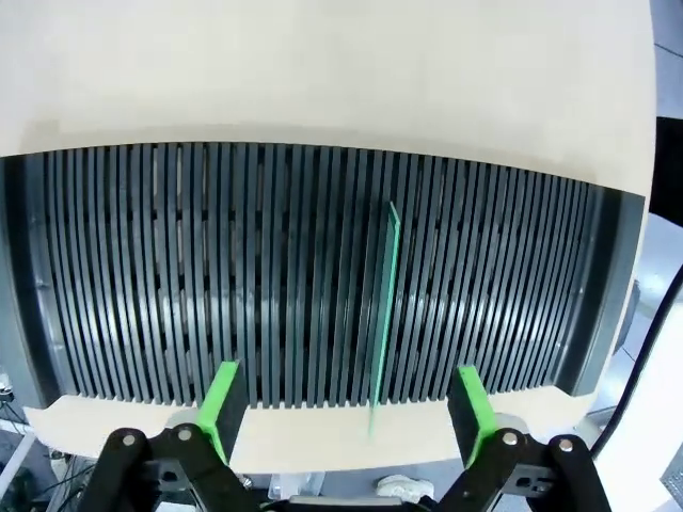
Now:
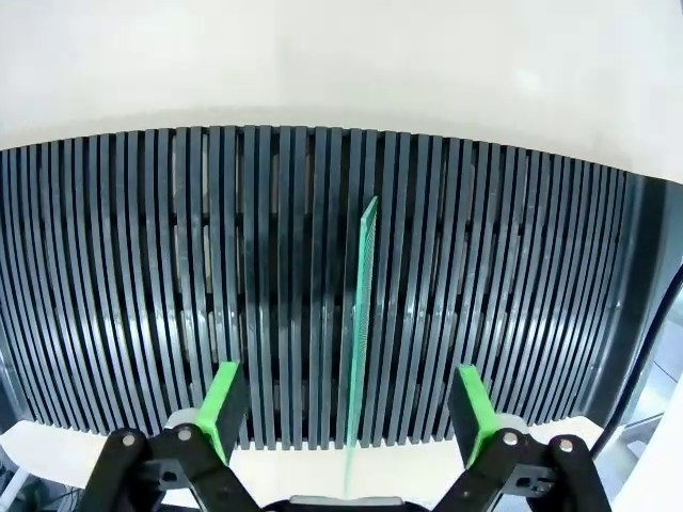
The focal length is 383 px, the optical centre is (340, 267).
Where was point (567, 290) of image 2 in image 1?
[537, 278]
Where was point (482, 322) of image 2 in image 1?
[469, 302]
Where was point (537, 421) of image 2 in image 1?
[514, 388]
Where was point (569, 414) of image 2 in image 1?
[541, 383]
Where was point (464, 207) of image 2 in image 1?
[457, 211]
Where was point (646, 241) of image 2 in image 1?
[604, 240]
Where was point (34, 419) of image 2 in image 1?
[77, 392]
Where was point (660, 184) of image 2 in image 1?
[616, 193]
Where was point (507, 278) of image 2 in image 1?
[488, 267]
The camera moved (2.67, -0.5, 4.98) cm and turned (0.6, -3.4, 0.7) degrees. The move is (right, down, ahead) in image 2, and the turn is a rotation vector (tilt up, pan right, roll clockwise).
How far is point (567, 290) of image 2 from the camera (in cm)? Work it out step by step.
Match in image 1: (537, 278)
Lens distortion: too large to triangulate
Depth by eye ~ 20.0 cm
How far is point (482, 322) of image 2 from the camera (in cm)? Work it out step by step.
Match in image 1: (469, 302)
Lens distortion: too large to triangulate
Depth by eye ~ 20.2 cm
